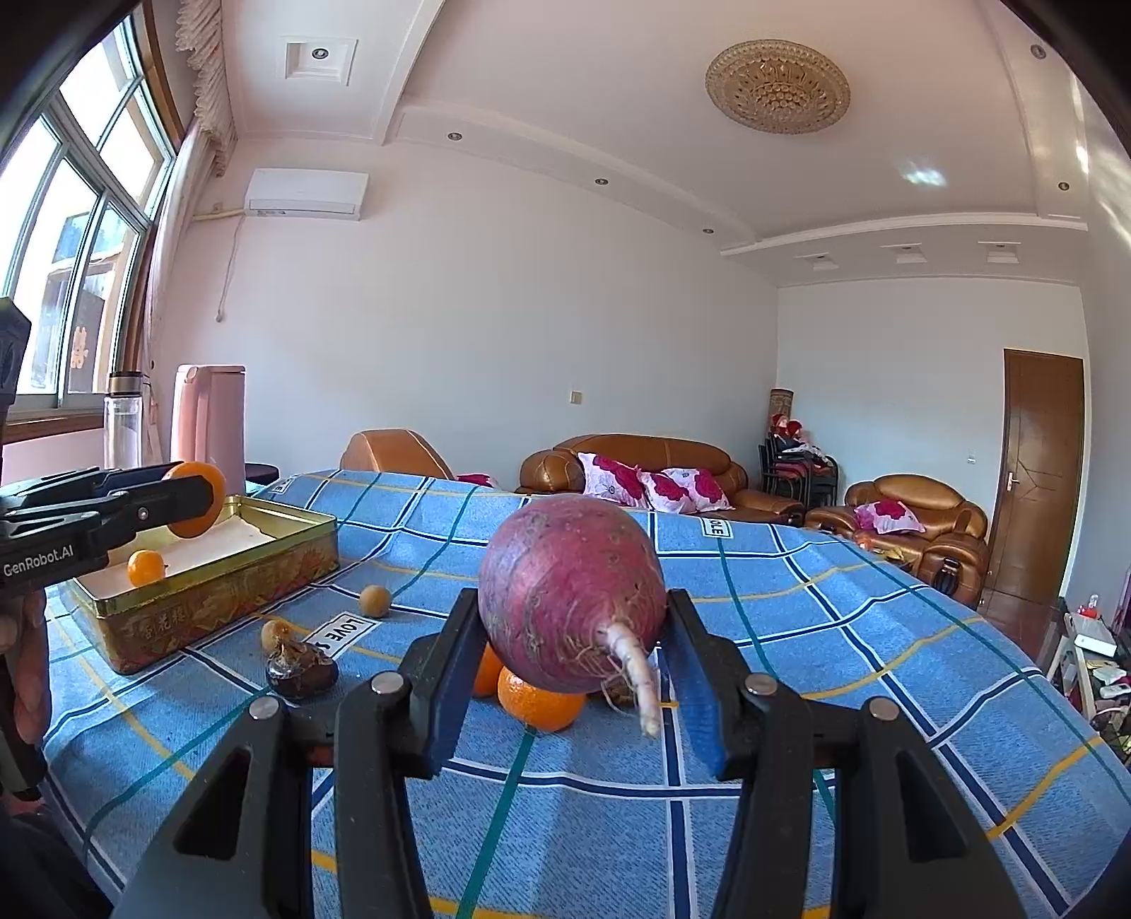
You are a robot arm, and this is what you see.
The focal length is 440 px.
> Checking: how far is the round purple-red radish at <571, 579> from the small tan round fruit at <374, 601>? In millimetres, please. Answer in a sentence.
The distance is about 275 mm.
> Tell me how wide the round purple-red radish at <571, 579> is. In millimetres, please. Tell me briefly.
Just about 44 mm.
> Between the pink kettle at <210, 390> and the blue checked cloth at <587, 821>, how far is it? In millimetres, please. Answer in a sentence.
That's roughly 650 mm.
> Between the pink kettle at <210, 390> and the round purple-red radish at <571, 579>, which is at greater depth? Answer in a sentence.
The pink kettle is further away.
> whats closer to the camera the small tan round fruit at <374, 601> or the blue checked cloth at <587, 821>
Answer in a sentence.
The blue checked cloth is closest.
